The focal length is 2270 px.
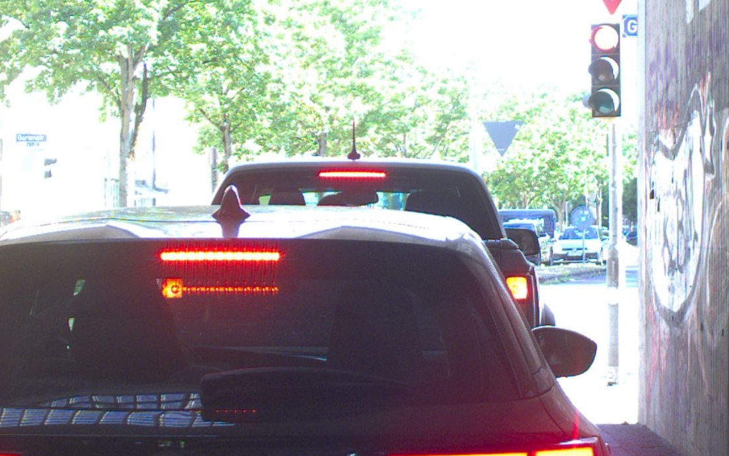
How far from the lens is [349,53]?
6895 cm

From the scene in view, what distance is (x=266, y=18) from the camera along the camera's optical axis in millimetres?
56869

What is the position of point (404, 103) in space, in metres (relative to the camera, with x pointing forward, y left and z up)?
(77.99, -1.37, 4.22)

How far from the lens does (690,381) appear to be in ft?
46.5

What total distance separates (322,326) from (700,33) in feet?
30.7

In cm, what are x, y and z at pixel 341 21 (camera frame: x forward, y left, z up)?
(6706, 67, 604)

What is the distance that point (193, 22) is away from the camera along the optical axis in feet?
187

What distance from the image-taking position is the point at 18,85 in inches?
2245

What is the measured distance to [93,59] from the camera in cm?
5897

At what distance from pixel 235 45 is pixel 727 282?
160 ft

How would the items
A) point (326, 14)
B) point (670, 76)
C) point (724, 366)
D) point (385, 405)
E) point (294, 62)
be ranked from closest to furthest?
1. point (385, 405)
2. point (724, 366)
3. point (670, 76)
4. point (294, 62)
5. point (326, 14)

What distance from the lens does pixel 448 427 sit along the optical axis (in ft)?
14.5

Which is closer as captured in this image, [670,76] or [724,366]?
[724,366]

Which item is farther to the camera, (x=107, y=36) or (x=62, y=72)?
(x=62, y=72)

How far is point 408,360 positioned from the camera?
184 inches

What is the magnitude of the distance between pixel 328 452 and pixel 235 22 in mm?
56264

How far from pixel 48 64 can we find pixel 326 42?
11.6 m

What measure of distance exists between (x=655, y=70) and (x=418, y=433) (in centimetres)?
1178

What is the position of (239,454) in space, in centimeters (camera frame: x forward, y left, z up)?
(440, 24, -43)

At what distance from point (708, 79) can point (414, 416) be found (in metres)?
9.14

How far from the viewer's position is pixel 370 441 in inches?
175

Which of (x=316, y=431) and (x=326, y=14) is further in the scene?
(x=326, y=14)

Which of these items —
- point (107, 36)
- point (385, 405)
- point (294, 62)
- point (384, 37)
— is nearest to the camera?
point (385, 405)
